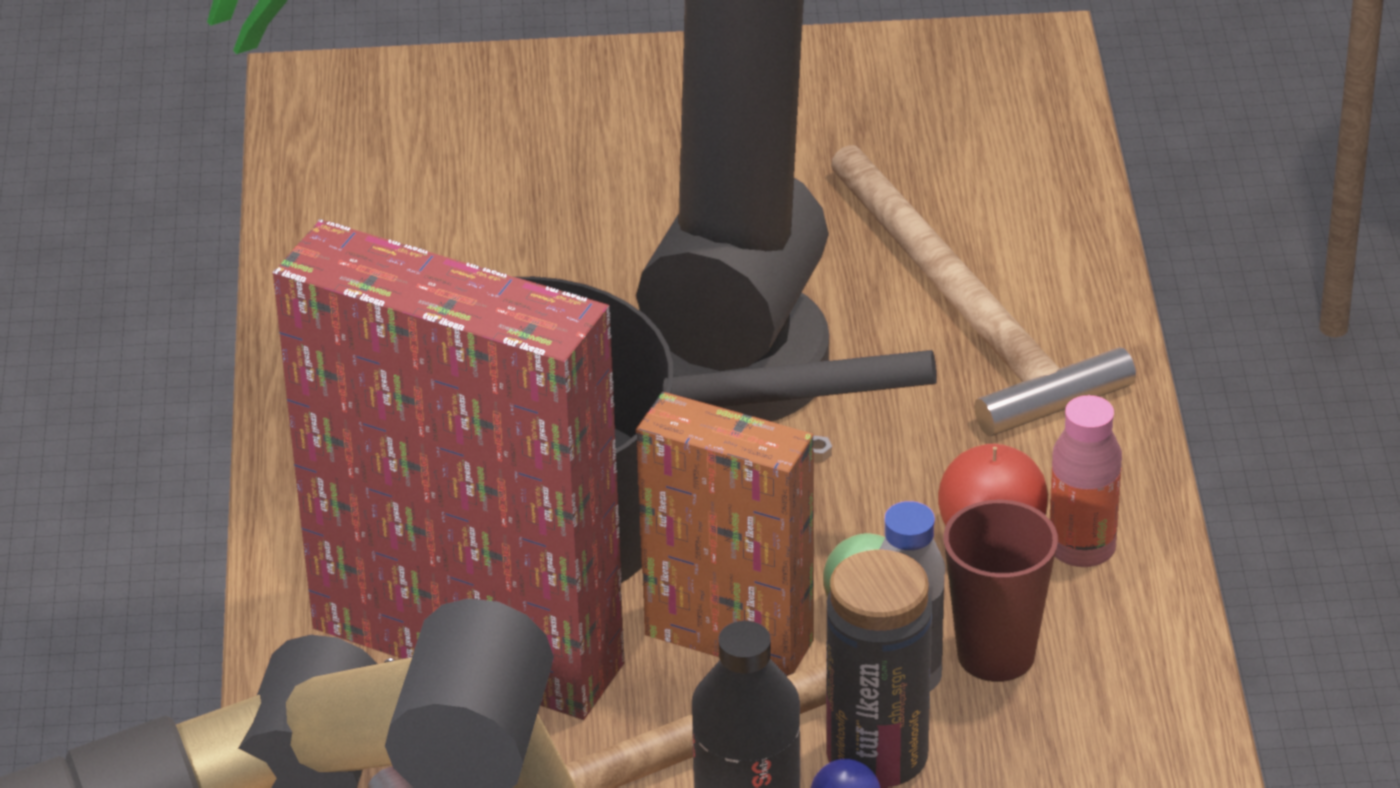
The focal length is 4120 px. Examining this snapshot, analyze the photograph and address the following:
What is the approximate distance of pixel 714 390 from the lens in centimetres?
260.4

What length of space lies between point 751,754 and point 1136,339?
569 mm

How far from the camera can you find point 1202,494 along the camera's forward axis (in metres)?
3.816

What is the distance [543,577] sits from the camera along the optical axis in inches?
97.66

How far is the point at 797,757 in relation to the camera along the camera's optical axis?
2408mm

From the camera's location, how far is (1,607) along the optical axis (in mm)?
3733

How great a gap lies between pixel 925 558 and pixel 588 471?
217 millimetres

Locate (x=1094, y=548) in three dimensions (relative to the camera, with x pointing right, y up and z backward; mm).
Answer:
(252, -99, -2633)

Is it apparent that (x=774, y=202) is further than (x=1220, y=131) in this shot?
No

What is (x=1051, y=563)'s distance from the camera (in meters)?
2.512

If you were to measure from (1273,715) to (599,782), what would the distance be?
4.098ft

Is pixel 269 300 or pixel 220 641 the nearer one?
pixel 269 300

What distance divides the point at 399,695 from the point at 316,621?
58.4 cm

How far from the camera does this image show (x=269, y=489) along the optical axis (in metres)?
2.715

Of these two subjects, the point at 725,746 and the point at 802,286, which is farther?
the point at 802,286

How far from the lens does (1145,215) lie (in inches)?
162.69

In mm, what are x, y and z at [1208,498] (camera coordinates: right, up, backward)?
(470, -97, -3812)

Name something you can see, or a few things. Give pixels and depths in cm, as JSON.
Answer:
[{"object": "nut", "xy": [824, 448], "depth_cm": 272.2}]
